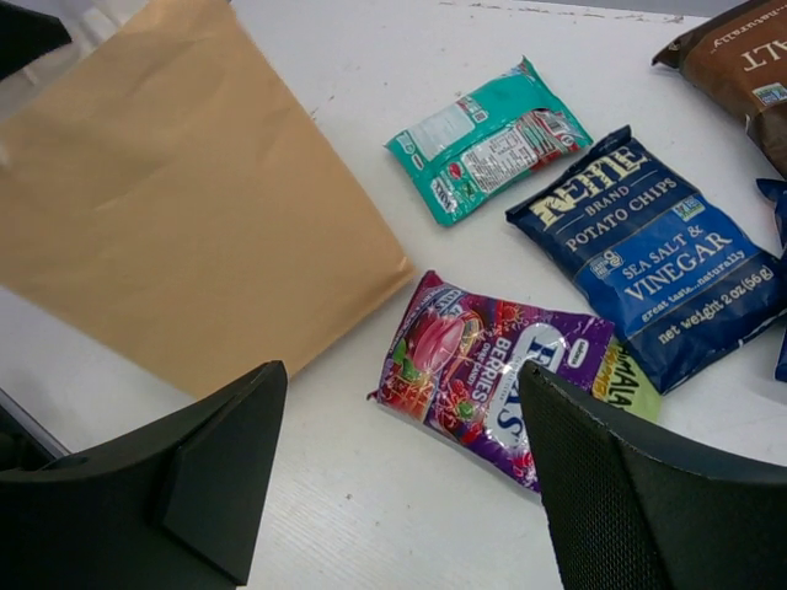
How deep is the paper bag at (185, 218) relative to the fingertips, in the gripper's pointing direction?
around 16.1 cm

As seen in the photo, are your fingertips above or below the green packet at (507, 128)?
below

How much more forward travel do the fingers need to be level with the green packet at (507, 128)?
around 34.6 cm

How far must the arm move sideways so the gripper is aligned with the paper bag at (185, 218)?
14.1 cm to the left

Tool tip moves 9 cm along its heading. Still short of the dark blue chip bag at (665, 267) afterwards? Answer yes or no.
yes

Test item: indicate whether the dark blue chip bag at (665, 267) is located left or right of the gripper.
right

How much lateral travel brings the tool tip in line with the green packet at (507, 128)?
10.1 cm to the right

